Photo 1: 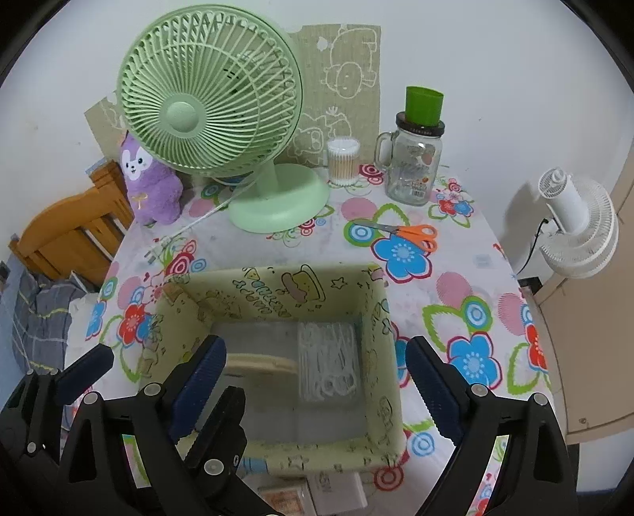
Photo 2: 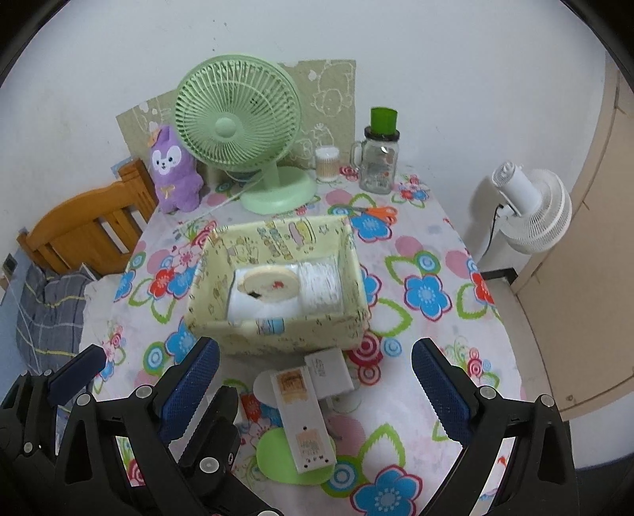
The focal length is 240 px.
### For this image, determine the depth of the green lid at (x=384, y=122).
378 mm

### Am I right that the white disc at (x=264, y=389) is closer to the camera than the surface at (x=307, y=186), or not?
yes

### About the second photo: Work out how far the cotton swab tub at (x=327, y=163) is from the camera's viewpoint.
501 mm

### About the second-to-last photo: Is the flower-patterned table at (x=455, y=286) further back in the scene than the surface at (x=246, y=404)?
yes

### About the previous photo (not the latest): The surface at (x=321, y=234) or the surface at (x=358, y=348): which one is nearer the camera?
the surface at (x=358, y=348)

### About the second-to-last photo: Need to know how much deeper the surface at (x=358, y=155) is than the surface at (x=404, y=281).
76 mm

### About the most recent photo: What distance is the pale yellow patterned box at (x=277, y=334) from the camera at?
239 mm

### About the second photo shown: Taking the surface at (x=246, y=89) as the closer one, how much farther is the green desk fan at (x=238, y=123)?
42 mm

